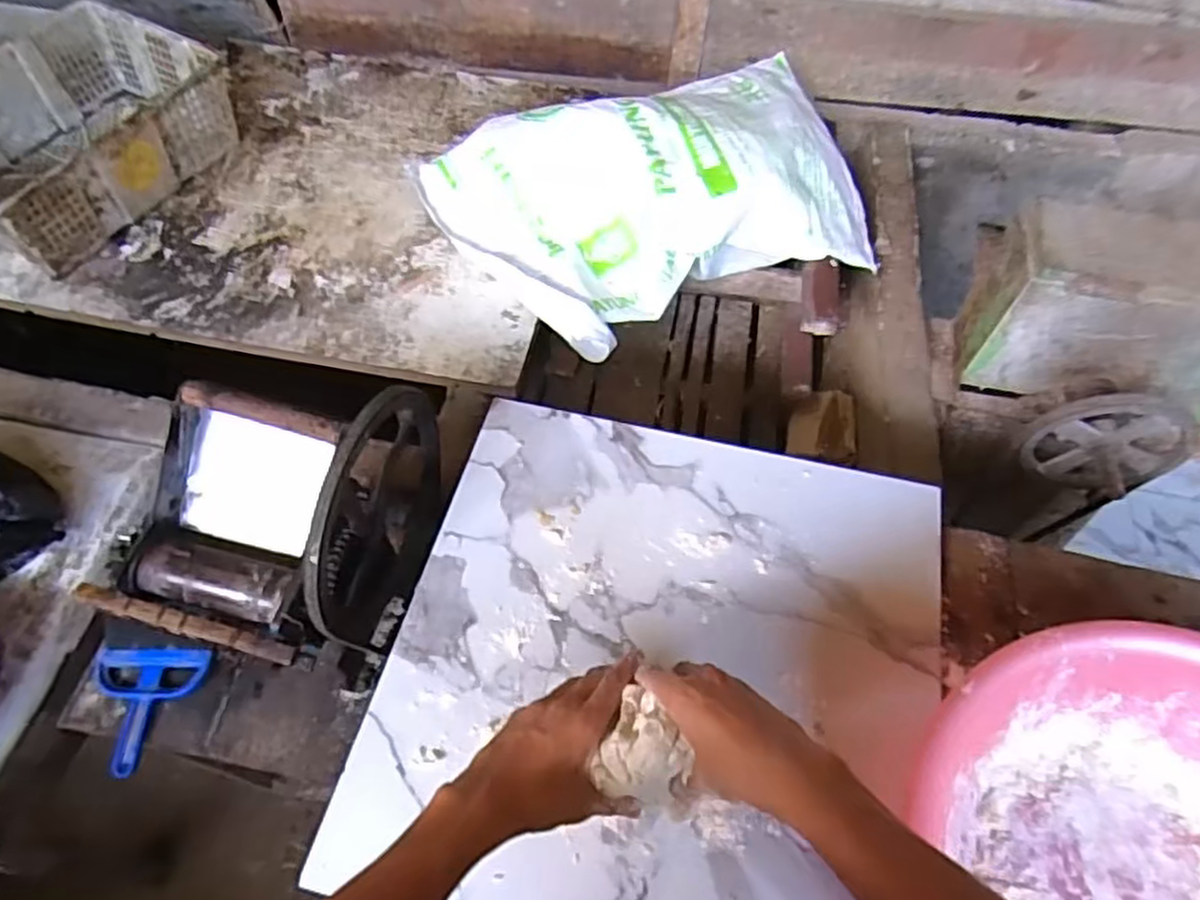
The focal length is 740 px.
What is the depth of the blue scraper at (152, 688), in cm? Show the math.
Endpoints: (125, 647), (125, 779)
Real span ≈ 15.4 cm
Apparent span = 779 - 647 = 132 px
Distance from the camera = focal length * real span / apparent span = 740 * 15.4 / 132 = 86.3 cm
